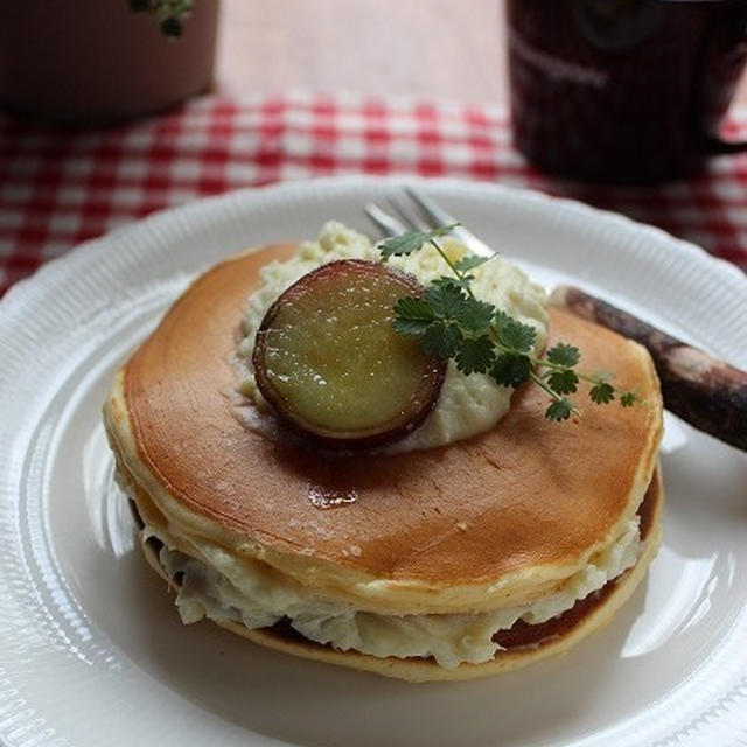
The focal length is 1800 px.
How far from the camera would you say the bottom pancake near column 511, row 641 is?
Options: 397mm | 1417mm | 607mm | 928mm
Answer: 397mm
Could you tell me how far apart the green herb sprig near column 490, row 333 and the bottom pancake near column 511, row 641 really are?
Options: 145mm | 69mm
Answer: 69mm
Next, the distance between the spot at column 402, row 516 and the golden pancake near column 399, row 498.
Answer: 5mm.
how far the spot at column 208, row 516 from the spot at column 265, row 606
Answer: 23mm.
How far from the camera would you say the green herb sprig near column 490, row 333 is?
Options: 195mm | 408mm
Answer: 408mm
